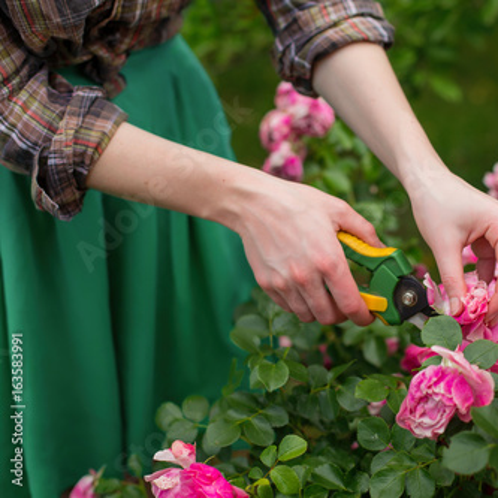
Would the pruning shears go between two walls 0.02 m apart? No.
Can u tell how long the wilted rose bloom at <189, 476> is
Report lengths in m. 0.079
Could you tell me how far apart the pruning shears at <389, 283> and the wilted rose bloom at <189, 476> really are, in m? 0.217
